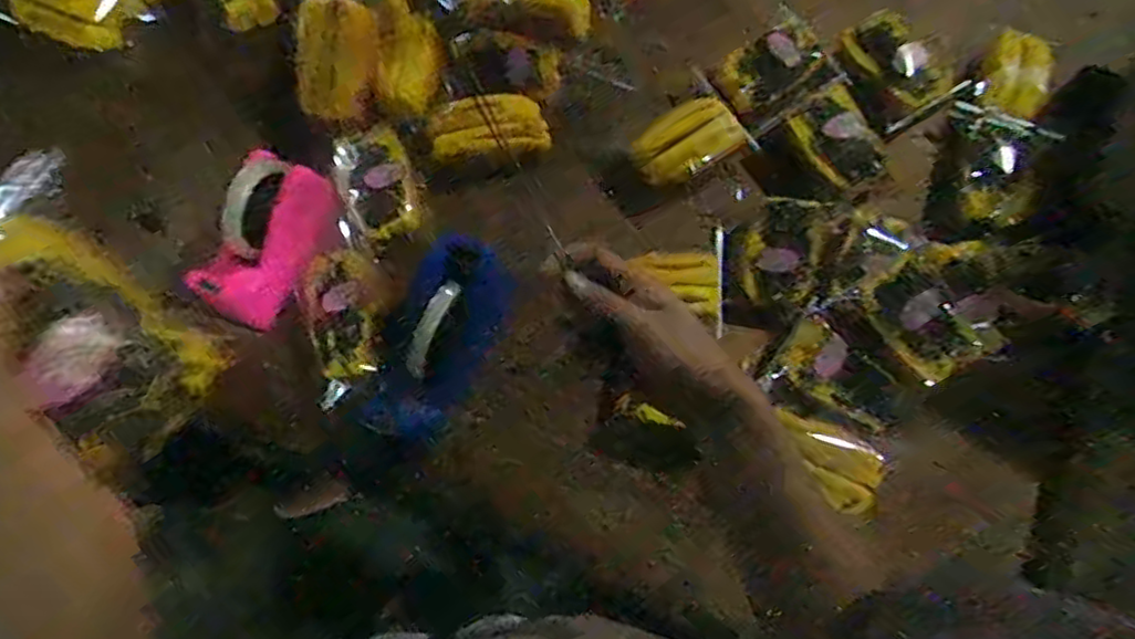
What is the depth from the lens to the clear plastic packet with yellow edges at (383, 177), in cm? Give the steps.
Edge pixels: (359, 132), (396, 237)
Actual span across the line of sight ~ 10.3 cm
Span in pixels = sqrt((396 - 359)**2 + (237 - 132)**2) = 111 px
Focal length ~ 740 px
Depth = focal length * actual span / span in pixels = 740 * 10.3 / 111 = 68.7 cm
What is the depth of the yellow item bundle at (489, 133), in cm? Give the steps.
Edge pixels: (426, 134), (545, 119)
Actual span across the line of sight ~ 11.6 cm
Span in pixels = sqrt((545 - 426)**2 + (134 - 119)**2) = 120 px
Depth = focal length * actual span / span in pixels = 740 * 11.6 / 120 = 71.5 cm
